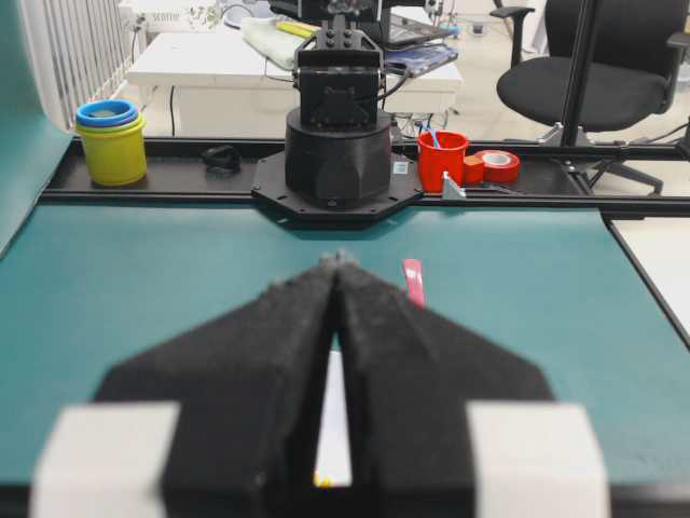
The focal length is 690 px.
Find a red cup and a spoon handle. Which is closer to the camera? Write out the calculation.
Red cup: at (442, 162), depth ≈ 86.3 cm
Spoon handle: at (412, 283), depth ≈ 67.6 cm
Compare the depths: 67.6 < 86.3
Closer to the camera: spoon handle
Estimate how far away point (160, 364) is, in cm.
6.9
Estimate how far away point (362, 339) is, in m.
0.08
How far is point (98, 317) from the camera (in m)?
0.63
